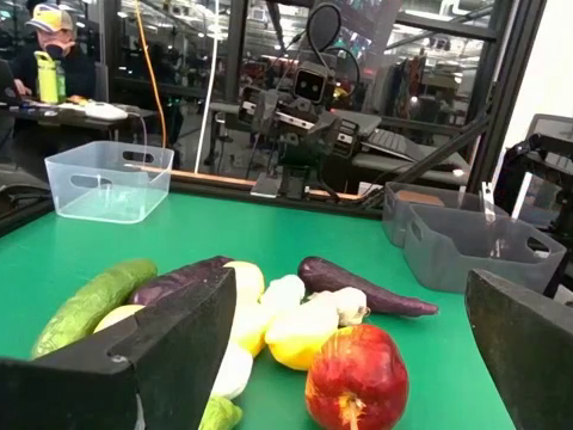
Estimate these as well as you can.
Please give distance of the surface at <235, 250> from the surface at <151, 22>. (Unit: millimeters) Approx. 3232 millimeters
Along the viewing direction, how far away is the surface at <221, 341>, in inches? Approx. 3.8 inches
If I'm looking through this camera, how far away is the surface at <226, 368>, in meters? Approx. 0.285 meters
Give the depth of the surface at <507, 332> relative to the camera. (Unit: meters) Approx. 0.088 meters
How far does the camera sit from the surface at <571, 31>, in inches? Approx. 107.0 inches
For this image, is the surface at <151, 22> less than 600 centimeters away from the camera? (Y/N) Y
